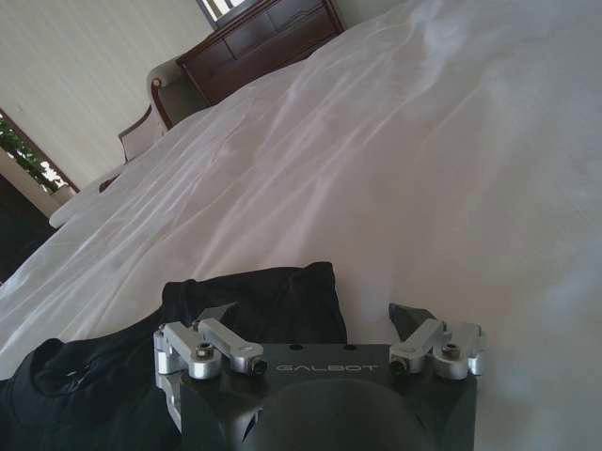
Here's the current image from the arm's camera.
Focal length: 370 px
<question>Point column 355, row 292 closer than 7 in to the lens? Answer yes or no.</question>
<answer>no</answer>
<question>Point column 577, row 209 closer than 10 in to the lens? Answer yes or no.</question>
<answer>yes</answer>
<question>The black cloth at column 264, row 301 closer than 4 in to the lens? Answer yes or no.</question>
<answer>no</answer>
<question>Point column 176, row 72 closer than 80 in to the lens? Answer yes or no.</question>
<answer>no</answer>
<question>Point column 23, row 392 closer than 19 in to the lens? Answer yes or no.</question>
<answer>yes</answer>
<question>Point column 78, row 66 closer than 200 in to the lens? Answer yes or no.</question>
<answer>yes</answer>
